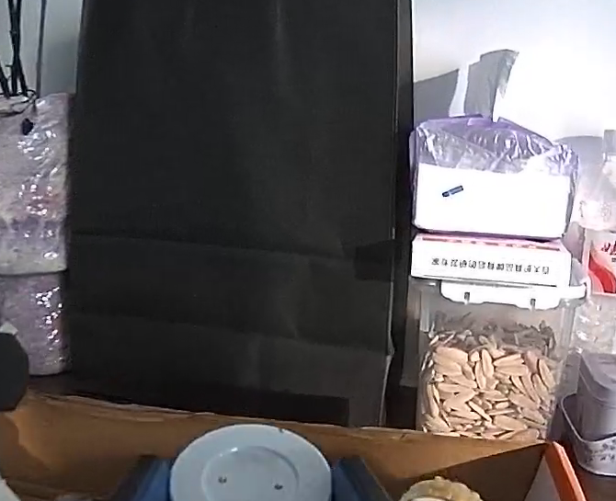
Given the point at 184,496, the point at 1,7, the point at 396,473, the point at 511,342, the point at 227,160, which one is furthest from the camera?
the point at 1,7

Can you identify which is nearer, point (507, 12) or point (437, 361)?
point (437, 361)

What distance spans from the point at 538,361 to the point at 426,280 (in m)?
0.09

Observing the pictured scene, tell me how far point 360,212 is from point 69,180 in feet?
0.79

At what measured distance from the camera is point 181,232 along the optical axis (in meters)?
0.50

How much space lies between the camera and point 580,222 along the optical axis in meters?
0.50

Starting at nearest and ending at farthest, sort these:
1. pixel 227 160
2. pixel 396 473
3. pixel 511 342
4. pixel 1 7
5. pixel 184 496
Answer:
pixel 184 496
pixel 396 473
pixel 511 342
pixel 227 160
pixel 1 7

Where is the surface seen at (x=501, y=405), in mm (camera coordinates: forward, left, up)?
(444, -133, -103)

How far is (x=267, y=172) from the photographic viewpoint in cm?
47.3

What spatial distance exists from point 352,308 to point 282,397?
8.6 centimetres

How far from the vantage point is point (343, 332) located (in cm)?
47.0

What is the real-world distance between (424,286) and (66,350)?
31.5cm

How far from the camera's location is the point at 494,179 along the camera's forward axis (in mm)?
410

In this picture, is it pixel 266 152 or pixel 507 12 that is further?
pixel 507 12

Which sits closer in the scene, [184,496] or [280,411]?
[184,496]

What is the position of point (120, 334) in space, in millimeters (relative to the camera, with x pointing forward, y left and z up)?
(521, 147, -65)

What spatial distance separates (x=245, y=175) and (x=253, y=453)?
35.1 centimetres

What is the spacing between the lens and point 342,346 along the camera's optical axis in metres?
0.47

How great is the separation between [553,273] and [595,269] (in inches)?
4.35

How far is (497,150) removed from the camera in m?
0.41

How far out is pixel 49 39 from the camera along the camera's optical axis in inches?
23.68

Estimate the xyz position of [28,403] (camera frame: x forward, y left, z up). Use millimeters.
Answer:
(352, 155, -84)

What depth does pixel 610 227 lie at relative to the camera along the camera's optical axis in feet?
1.61
